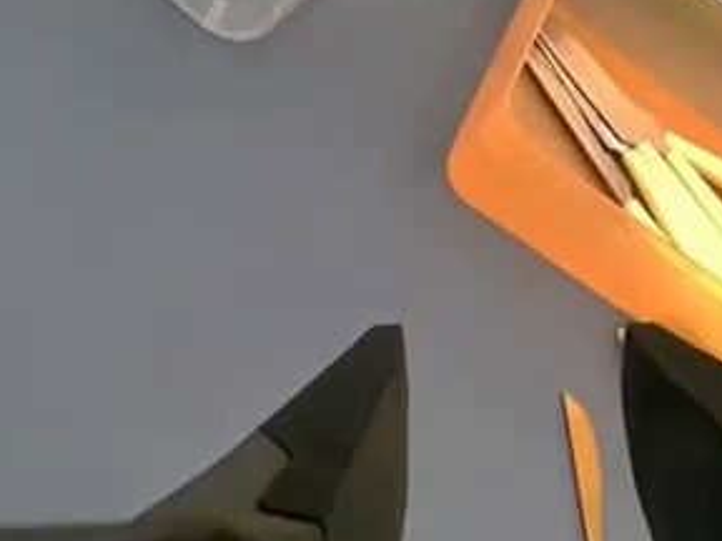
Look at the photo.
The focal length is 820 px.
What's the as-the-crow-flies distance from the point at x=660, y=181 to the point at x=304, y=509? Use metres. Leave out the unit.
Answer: 0.426
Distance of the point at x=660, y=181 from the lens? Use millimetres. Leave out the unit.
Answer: 446
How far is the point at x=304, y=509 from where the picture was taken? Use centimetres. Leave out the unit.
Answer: 6.3
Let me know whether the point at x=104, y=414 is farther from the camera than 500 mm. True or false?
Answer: false
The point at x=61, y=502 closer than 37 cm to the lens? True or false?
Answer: true
